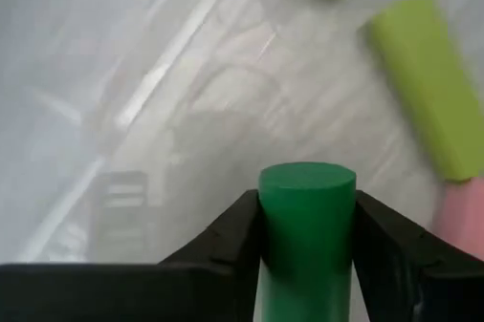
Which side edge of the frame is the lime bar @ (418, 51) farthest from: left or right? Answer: left
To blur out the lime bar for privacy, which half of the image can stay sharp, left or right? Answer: left
